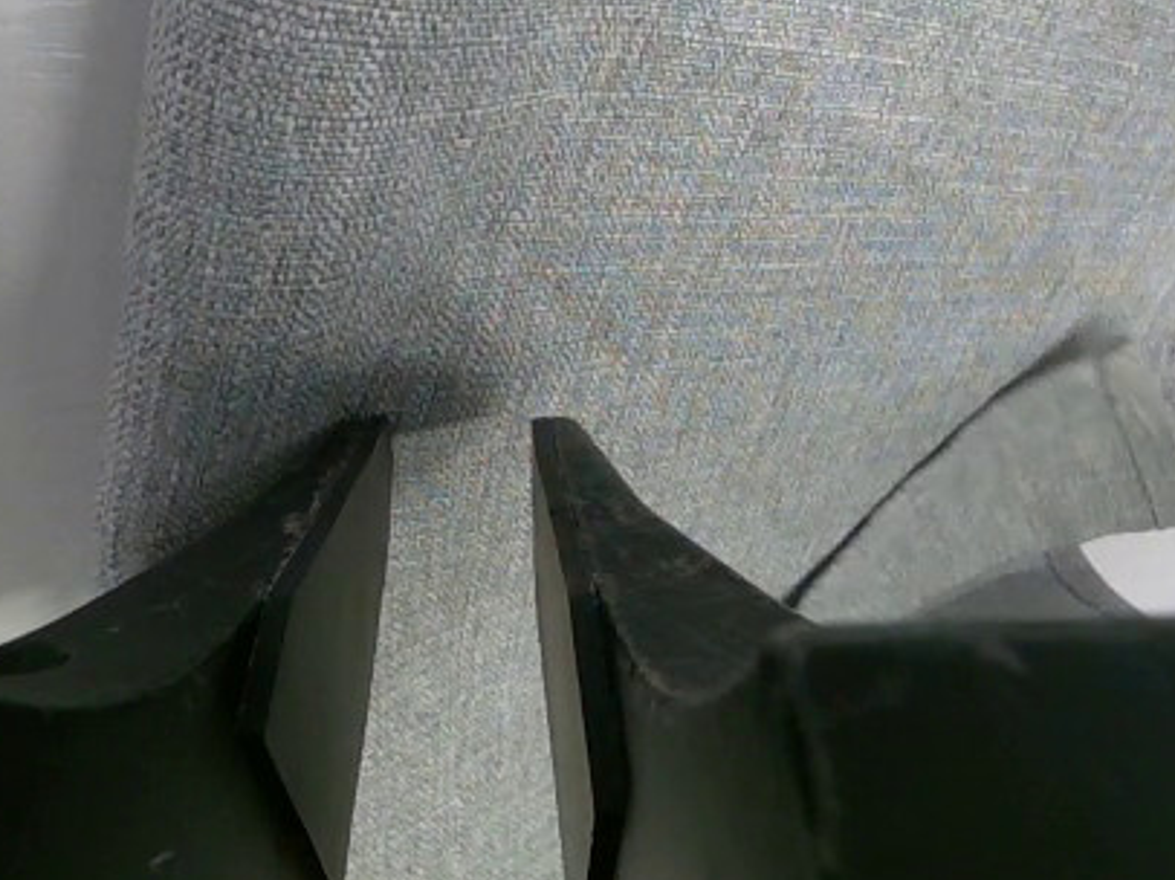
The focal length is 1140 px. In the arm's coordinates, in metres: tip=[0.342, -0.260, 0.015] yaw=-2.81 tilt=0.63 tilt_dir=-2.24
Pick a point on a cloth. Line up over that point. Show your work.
Cloth: at (716, 21)
Going straight down, the gripper lands at: (434, 415)
Offset right in the image: about 0.043 m
Offset up in the image: about 0.048 m
Image right, in the arm's axes = (cos(yaw), sin(yaw)) = (cos(-2.81), sin(-2.81)) = (-0.946, -0.326)
Image up, in the arm's axes = (-sin(yaw), cos(yaw)) = (0.326, -0.946)
Move = offset right * image right + offset up * image up = 0.043 * (-0.946, -0.326) + 0.048 * (0.326, -0.946) = (-0.025, -0.059) m
New position = tip + move = (0.342, -0.260) + (-0.025, -0.059) = (0.317, -0.319) m
Length of the move = sqrt((-0.025)^2 + (-0.059)^2) = 0.064 m
Lined up before moving (within 0.02 m)? 0.064 >= 0.02, so no
